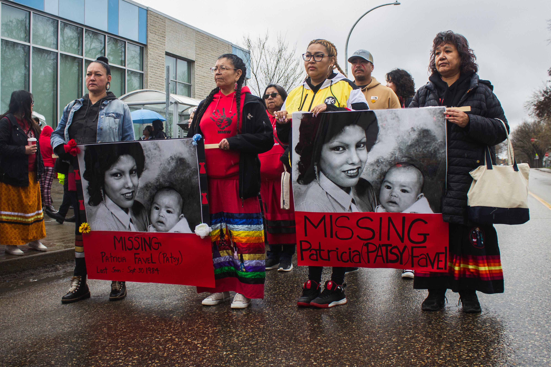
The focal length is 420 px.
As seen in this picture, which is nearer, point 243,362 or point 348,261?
point 243,362

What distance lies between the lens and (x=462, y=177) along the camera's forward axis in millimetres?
2928

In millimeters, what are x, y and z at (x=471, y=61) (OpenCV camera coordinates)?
(1465, -908, 3131)

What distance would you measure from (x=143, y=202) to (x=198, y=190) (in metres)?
0.52

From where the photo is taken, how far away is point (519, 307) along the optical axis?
309 centimetres

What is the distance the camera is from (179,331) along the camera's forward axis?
9.25 feet

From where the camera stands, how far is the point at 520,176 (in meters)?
2.77

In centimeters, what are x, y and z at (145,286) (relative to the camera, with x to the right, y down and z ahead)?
(-124, 99, 401)

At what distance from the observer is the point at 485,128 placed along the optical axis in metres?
2.86

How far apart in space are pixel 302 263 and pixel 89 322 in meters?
1.62

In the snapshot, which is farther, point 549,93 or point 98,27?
point 549,93

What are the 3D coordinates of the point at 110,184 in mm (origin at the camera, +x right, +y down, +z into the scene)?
(-1383, 10, 3523)

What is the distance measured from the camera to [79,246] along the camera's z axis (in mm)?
3668

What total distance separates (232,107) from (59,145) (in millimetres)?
1508

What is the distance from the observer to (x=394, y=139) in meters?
3.02

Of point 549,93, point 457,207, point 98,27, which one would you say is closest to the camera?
point 457,207

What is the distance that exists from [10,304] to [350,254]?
2875 millimetres

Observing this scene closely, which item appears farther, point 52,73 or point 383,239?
point 52,73

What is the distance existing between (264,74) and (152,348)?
21.0 metres

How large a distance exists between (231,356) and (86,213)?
1967 millimetres

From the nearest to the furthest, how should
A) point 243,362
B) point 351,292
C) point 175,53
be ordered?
point 243,362, point 351,292, point 175,53

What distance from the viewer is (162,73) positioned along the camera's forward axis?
17609mm

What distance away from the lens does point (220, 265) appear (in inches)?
136
